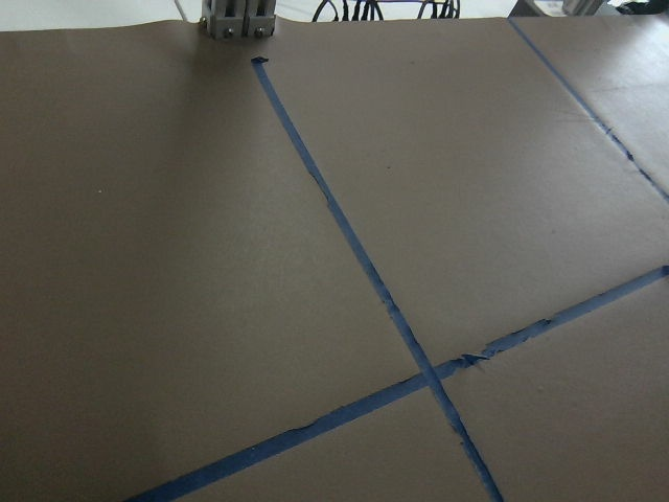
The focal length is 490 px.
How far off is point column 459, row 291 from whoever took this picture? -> Somewhere near 396 mm.
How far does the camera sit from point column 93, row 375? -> About 287 mm.
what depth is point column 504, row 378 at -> Maybe 364 mm.
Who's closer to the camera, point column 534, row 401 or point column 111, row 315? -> Closer: point column 111, row 315
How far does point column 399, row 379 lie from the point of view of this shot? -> 340 mm from the camera.
